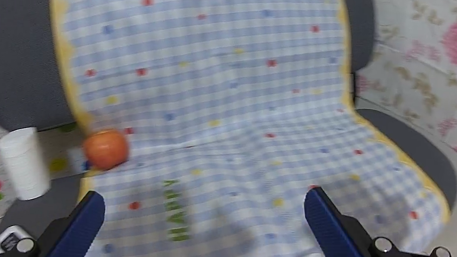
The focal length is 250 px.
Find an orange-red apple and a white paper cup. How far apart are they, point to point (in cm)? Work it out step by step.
Orange-red apple: pixel (106, 149), depth ≈ 38.8 cm
White paper cup: pixel (24, 164), depth ≈ 31.6 cm
Gap across the image ≈ 12.5 cm
Depth gap = 38.8 - 31.6 = 7.2 cm
Straight-line distance = √(gap across the image² + depth gap²) = √(12.5² + 7.2²) = 14.4 cm
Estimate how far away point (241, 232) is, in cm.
27.4
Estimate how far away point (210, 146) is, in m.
0.455
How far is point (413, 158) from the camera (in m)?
0.353
